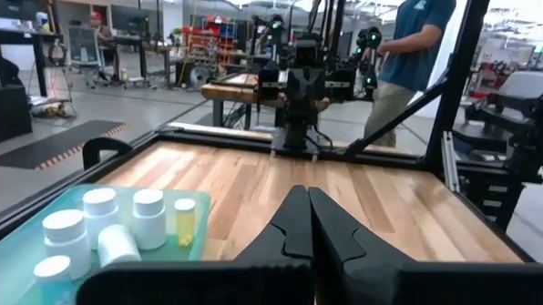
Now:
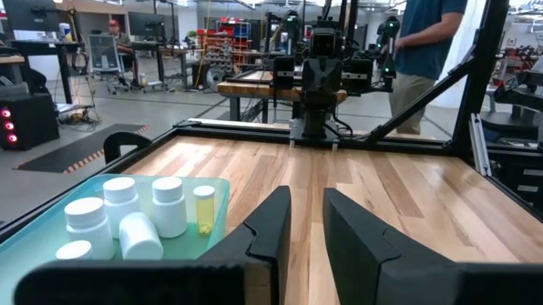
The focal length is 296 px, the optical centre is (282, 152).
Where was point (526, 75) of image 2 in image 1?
[494, 96]
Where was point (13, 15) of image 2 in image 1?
out of view
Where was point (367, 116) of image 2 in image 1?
[349, 121]
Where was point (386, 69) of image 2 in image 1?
[368, 80]
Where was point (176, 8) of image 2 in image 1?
[161, 4]
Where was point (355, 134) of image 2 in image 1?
[335, 146]
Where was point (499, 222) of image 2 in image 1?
[463, 238]
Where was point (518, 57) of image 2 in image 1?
[493, 71]
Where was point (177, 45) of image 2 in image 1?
[161, 41]
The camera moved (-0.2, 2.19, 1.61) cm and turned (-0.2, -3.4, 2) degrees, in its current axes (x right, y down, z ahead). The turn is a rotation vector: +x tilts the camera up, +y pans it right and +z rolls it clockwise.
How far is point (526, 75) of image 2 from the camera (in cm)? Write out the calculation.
Match in image 1: (494, 96)
Lens distortion: small
With the camera's turn undone = (494, 96) rotated by (0.2, 3.4, -2) degrees = (520, 84)
Disparity in y = 84 - 75 = 9 px, too small to triangulate
Depth ~ 82.8 cm
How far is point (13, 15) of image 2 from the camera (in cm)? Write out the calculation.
Match in image 1: out of view, so can't triangulate
Depth ~ 317.4 cm
